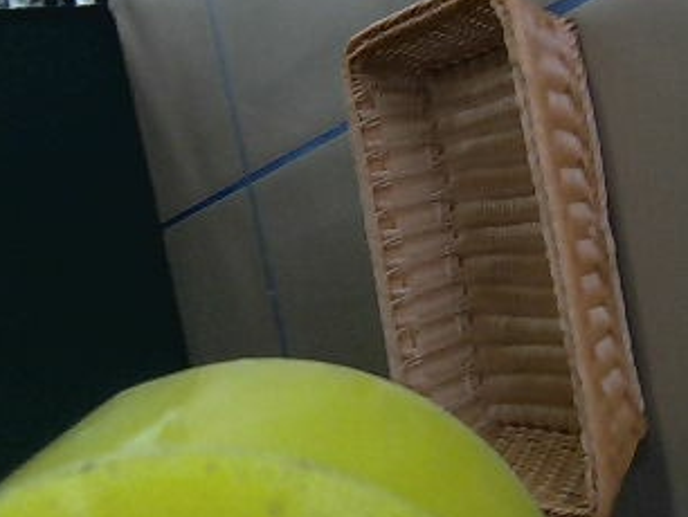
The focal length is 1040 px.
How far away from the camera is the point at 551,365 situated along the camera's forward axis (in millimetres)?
720

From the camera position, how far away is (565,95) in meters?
0.619

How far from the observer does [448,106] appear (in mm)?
784

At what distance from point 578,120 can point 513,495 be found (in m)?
0.505

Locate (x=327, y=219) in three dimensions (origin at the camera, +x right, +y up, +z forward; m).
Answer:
(-0.016, 0.040, 1.045)

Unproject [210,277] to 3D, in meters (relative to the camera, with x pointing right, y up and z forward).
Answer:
(-0.177, -0.025, 1.424)

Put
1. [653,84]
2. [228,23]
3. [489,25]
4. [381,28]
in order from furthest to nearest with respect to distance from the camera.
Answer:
[228,23] → [381,28] → [489,25] → [653,84]

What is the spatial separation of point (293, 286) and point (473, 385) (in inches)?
15.25

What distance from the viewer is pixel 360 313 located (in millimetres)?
1010

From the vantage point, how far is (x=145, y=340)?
1582 millimetres

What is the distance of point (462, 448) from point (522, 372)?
0.615 metres

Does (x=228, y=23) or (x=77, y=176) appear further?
(x=77, y=176)

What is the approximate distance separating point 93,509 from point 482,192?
64.9 cm

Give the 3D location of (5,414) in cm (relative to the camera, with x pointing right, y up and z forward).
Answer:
(-46.3, -21.4, 151.1)

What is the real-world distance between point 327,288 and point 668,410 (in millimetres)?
502

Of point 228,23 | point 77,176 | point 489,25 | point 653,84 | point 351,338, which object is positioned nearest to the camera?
point 653,84

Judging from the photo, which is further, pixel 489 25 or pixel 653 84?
pixel 489 25

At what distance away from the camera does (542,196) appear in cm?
59.3

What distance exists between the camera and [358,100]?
794mm

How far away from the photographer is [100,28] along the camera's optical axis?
159.9 cm

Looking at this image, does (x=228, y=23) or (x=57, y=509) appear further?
(x=228, y=23)

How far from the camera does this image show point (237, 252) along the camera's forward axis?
51.31 inches

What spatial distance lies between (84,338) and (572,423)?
0.995 meters
